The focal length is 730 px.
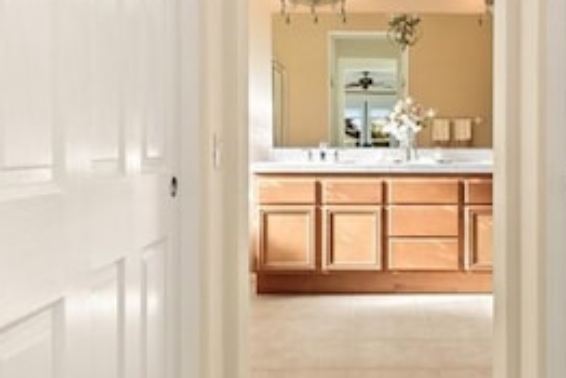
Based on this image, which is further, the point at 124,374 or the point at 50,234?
the point at 124,374

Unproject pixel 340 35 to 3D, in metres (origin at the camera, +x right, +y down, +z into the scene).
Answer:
(0.45, -1.16, 5.43)

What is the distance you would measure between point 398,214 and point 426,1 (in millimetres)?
1708

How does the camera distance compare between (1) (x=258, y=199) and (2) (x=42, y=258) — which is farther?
(1) (x=258, y=199)

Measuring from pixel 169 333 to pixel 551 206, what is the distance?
1107 mm

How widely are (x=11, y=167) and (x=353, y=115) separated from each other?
4.46 metres

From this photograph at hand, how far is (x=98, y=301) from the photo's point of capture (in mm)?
1520

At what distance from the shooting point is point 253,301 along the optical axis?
4.85 metres

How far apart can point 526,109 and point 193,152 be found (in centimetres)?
99

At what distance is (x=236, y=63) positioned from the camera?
2.31 m

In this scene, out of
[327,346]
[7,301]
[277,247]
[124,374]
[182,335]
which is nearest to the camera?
[7,301]

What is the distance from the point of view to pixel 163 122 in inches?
76.2

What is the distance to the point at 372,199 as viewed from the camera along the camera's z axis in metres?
4.86

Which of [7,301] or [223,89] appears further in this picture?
[223,89]

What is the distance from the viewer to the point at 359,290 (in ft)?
16.2

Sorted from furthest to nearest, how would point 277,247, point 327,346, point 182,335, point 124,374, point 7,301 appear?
point 277,247 → point 327,346 → point 182,335 → point 124,374 → point 7,301

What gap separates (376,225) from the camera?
16.0 ft

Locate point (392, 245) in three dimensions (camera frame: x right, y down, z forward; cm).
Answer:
(75, 38, 486)

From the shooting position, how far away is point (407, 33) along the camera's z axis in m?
5.37

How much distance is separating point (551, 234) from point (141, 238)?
43.5 inches

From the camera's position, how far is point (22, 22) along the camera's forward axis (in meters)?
1.13

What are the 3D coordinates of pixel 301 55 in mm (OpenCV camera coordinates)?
(155, -1012, 5464)

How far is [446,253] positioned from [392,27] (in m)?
1.78
